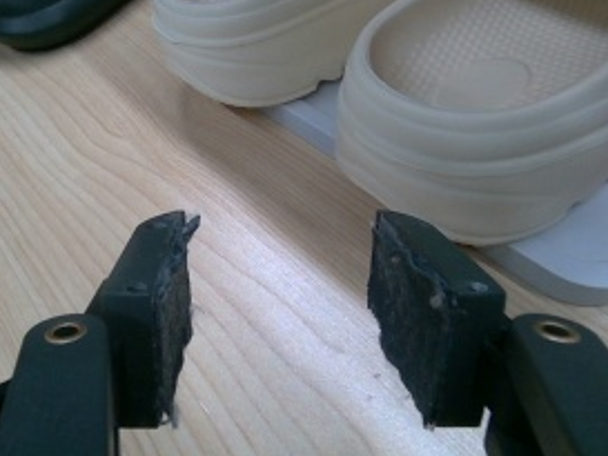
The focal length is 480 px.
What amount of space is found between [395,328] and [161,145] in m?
0.173

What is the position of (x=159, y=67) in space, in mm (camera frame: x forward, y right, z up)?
(271, -84, 93)

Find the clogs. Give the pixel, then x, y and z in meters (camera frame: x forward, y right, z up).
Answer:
(486, 81), at (0.179, 0.063, 0.052)

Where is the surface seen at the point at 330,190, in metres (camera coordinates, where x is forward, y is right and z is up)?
(0.211, 0.011, 0.016)

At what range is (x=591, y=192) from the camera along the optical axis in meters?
0.174

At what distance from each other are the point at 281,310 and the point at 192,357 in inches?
1.44

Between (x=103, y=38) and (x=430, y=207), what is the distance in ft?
0.797

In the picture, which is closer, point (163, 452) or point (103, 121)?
point (163, 452)

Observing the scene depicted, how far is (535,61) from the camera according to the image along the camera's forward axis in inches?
7.18

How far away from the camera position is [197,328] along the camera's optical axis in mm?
177

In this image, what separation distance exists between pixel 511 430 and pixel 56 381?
65 mm

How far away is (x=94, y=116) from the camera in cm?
25.1

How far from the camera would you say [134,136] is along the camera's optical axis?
23.9cm

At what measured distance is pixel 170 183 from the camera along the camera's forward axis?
0.219 metres

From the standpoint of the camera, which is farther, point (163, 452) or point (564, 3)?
point (564, 3)

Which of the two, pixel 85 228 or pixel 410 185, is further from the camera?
pixel 85 228

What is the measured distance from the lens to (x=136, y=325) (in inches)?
2.82

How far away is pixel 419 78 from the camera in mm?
179
